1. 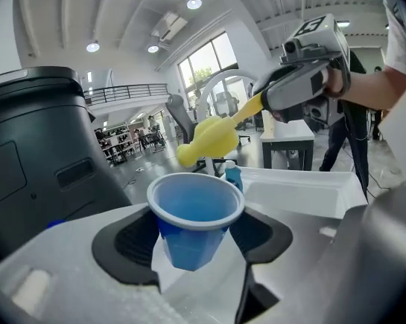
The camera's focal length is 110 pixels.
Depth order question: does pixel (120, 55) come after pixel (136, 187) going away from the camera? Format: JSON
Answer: {"value": true}
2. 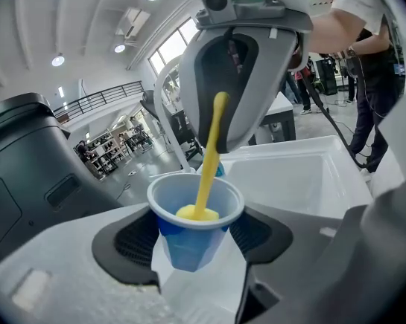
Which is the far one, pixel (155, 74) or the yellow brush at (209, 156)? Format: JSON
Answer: {"value": "pixel (155, 74)"}
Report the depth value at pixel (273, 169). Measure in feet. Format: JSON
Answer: {"value_ft": 1.1}
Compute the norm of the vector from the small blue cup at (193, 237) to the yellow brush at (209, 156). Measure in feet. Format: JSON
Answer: {"value_ft": 0.2}
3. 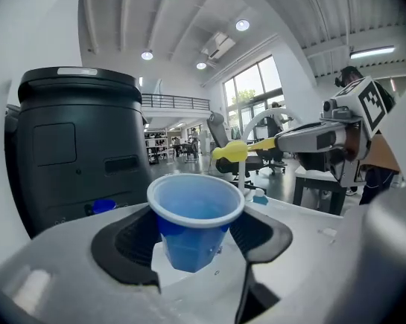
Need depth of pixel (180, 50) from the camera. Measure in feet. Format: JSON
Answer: {"value_ft": 11.8}
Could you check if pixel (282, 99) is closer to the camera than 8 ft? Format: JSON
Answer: {"value": false}
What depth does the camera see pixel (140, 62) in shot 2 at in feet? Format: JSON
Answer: {"value_ft": 12.9}
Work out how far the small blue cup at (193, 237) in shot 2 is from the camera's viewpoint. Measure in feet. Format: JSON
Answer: {"value_ft": 0.3}
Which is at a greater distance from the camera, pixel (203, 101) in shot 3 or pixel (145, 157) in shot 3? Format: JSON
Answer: {"value": "pixel (203, 101) in shot 3"}
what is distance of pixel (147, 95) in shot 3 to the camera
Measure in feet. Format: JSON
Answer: {"value_ft": 14.5}
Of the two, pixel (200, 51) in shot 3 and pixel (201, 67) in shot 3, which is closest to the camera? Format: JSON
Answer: {"value": "pixel (200, 51) in shot 3"}
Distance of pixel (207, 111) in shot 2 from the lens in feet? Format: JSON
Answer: {"value_ft": 0.2}
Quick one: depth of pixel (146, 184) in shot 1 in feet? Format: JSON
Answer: {"value_ft": 5.7}
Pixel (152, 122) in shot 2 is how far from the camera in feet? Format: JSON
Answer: {"value_ft": 14.8}
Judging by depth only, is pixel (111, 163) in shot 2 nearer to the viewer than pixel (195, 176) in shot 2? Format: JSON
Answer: {"value": false}
